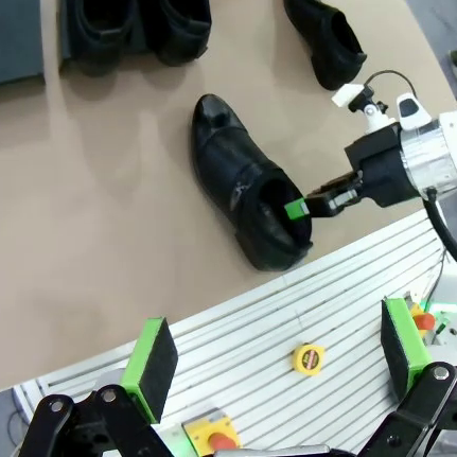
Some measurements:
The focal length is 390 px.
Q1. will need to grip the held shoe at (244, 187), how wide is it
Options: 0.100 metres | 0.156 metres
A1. 0.100 metres

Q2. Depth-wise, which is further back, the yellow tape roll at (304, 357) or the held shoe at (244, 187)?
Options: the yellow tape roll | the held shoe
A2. the yellow tape roll

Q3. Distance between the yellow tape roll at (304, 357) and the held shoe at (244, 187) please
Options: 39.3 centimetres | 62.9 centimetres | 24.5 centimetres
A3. 39.3 centimetres

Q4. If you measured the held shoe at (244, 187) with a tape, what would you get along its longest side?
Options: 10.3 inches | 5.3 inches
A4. 10.3 inches

